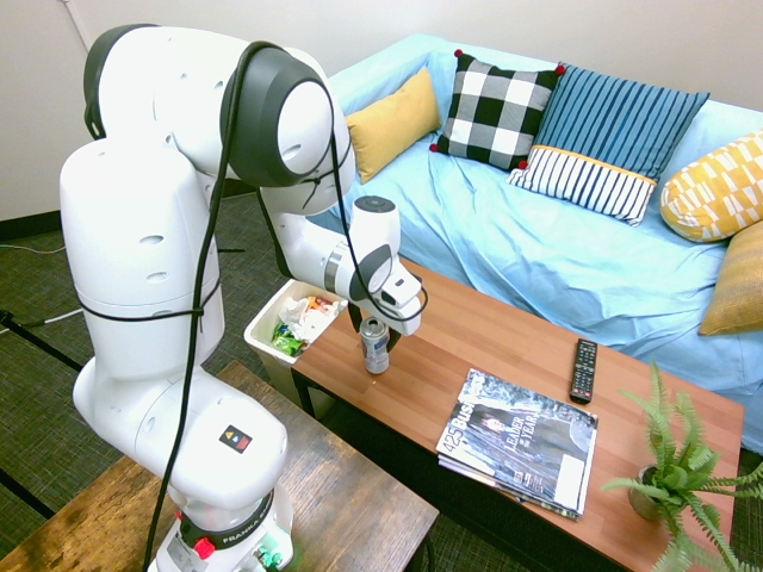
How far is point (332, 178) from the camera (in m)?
0.526
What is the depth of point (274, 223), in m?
0.683
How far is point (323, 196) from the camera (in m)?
0.542
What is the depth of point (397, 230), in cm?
79.2
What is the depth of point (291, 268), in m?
0.763
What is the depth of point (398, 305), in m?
0.832
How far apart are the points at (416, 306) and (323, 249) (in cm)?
22.1
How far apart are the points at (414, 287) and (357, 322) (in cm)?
20.3
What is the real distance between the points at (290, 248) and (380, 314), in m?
0.248
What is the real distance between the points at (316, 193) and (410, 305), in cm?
37.0
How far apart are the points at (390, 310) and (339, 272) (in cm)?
19.2
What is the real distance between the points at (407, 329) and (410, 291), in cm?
7.8
